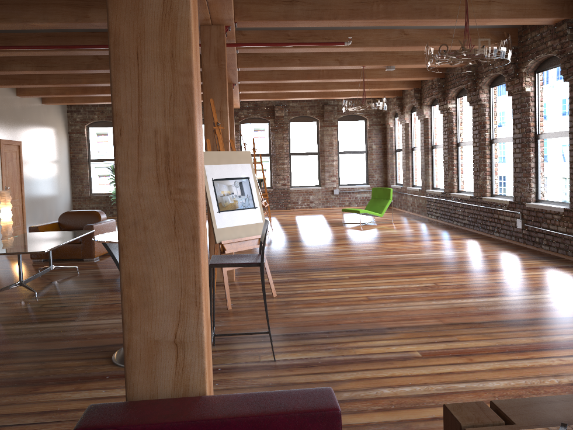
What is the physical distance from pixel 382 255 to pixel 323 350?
4.00m

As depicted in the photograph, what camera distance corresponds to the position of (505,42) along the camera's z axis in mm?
4648

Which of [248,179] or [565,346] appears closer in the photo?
[565,346]

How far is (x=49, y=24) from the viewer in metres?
5.95

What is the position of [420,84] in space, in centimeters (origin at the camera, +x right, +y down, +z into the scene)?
(321, -312, 1220)

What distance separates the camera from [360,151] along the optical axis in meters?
15.8

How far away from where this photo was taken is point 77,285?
642 cm

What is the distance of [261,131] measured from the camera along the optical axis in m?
15.5

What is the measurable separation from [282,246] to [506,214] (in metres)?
3.78

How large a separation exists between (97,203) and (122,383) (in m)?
12.6

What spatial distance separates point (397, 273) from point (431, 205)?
237 inches

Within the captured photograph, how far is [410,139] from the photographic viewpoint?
1369 centimetres

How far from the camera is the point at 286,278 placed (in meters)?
6.40

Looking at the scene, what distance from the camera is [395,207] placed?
15.0 m

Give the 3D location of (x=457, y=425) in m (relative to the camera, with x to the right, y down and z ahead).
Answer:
(0.56, 0.69, 1.72)

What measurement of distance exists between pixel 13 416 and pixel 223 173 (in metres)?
2.97

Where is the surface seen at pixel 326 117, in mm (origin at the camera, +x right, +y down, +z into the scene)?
(1204, -2906, 15329)

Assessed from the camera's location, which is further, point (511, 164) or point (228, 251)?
point (511, 164)

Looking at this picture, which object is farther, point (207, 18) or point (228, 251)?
point (207, 18)

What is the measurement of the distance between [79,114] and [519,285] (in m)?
13.0

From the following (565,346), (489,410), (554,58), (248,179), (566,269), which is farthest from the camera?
(554,58)

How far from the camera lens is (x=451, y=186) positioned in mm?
10946

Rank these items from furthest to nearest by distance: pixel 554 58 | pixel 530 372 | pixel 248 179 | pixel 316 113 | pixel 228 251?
pixel 316 113
pixel 554 58
pixel 248 179
pixel 228 251
pixel 530 372
